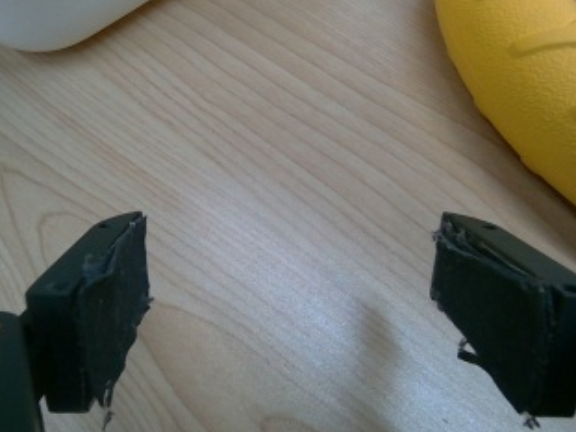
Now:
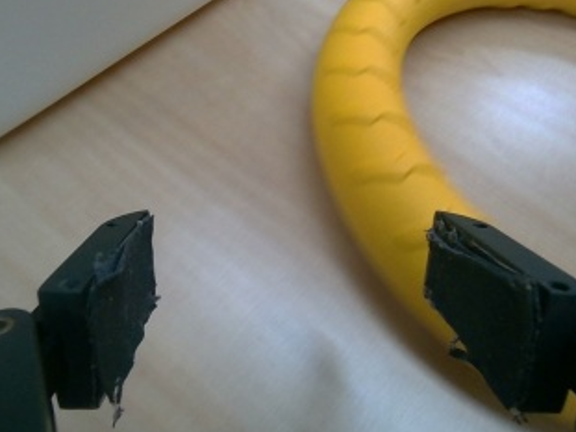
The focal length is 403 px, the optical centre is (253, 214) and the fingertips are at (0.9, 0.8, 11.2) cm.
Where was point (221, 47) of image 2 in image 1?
out of view
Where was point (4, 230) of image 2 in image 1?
[109, 123]
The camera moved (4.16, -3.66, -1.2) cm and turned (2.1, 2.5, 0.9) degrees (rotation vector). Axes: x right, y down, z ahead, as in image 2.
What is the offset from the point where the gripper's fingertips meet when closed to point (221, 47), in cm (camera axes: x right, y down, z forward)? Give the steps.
Same point in image 1: out of view, so can't triangulate
Depth ~ 23.2 cm
Right of the camera = (x - centre x) * depth / focal length = (221 - 253) * 23.2 / 403 = -1.8 cm
Down from the camera = (y - centre y) * depth / focal length = (47 - 214) * 23.2 / 403 = -9.6 cm
From the fingertips = (right, down, depth) - fingertips = (-1.8, -9.6, 23.2) - (0.9, 0.8, 11.2) = (-2.7, -10.4, 12.0) cm
Would closing now pinch that exact spot? no
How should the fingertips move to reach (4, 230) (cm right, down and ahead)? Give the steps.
Same point in image 1: (109, 123)
Lens distortion: small
Corrected for the turn = (109, 123) rotated by (-2.1, -2.5, -0.9) degrees = (89, 139)
Parallax in y = 139 - 230 = -91 px
Pixels from centre = 139 - 214 = -75 px
Depth = (focal length * move down - pixels from centre * move ahead) / parallax = (403 * (-3.66) - (-75) * (-1.2)) / (-91) = (-1474.98 - 90) / (-91) = -1564.98 / (-91) = 17.2 cm
Right of the camera = (x - centre x) * depth / focal length = (4 - 253) * 17.2 / 403 = -10.6 cm
Down from the camera = (y - centre y) * depth / focal length = (230 - 214) * 17.2 / 403 = 0.7 cm
From the fingertips = (right, down, depth) - fingertips = (-10.6, 0.7, 17.2) - (0.9, 0.8, 11.2) = (-11.5, -0.1, 6.0) cm
Would closing now pinch that exact spot? no
